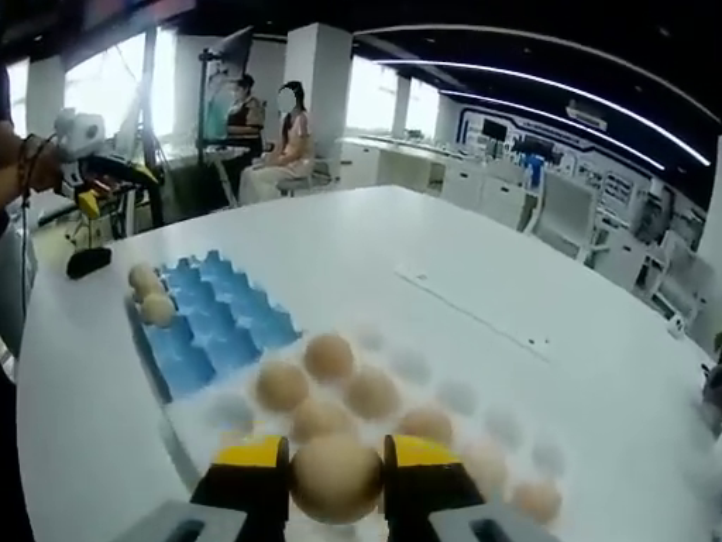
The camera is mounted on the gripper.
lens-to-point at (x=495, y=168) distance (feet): 8
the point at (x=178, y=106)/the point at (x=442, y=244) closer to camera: point at (x=442, y=244)
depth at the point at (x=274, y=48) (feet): 12
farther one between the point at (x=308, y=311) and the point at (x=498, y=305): point at (x=498, y=305)
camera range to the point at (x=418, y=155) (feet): 10
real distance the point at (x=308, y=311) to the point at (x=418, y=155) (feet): 10
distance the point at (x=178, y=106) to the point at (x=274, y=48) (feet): 6
